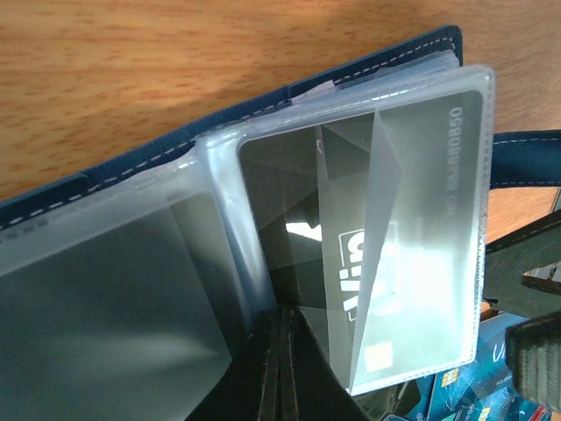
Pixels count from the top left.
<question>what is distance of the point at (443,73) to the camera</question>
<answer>7 cm or so.</answer>
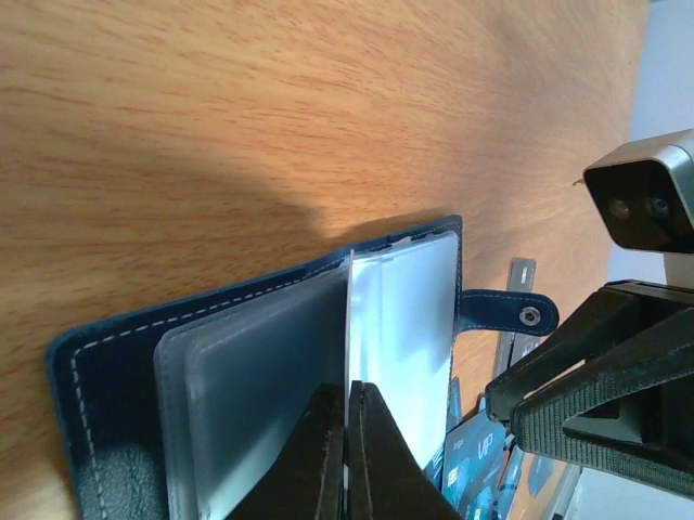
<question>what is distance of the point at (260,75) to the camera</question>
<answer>10 cm or so.</answer>
